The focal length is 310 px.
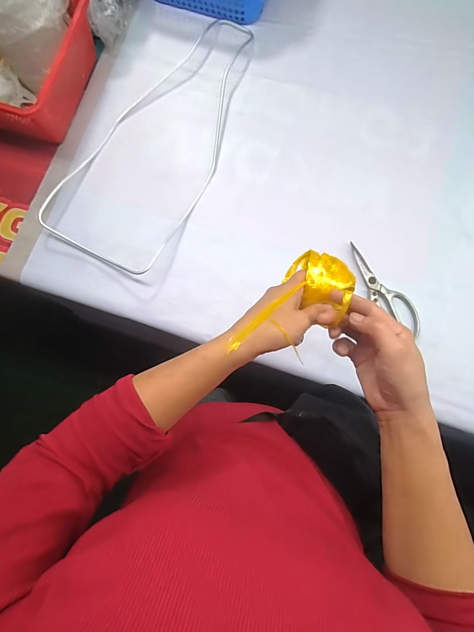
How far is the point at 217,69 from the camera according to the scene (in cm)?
67.0

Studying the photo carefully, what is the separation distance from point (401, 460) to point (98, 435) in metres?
0.27

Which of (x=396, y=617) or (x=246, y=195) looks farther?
(x=246, y=195)

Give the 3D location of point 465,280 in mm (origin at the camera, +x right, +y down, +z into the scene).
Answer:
(432, -67, 593)

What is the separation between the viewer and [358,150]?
63.3cm

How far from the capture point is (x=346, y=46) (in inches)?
26.38

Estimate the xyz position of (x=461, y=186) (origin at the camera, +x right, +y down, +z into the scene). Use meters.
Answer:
(0.432, -0.249, 0.604)

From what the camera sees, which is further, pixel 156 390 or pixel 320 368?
pixel 320 368

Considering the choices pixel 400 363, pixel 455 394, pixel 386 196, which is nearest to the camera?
pixel 400 363

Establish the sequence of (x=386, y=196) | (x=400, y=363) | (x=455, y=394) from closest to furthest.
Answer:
(x=400, y=363)
(x=455, y=394)
(x=386, y=196)

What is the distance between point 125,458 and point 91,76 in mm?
777

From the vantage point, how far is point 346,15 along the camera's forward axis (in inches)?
27.51

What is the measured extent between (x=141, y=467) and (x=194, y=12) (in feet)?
2.96

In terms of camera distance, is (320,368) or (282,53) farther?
(282,53)

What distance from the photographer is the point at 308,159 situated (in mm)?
648

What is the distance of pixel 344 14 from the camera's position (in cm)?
70.0

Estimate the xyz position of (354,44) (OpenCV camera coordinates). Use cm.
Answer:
(25.1, -58.1, 67.2)

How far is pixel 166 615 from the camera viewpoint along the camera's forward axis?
14.6 centimetres

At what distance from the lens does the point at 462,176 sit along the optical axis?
0.60 metres

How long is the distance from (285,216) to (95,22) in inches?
20.85

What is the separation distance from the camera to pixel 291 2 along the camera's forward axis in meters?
0.71

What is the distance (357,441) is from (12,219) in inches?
28.25

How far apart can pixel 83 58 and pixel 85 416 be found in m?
0.72
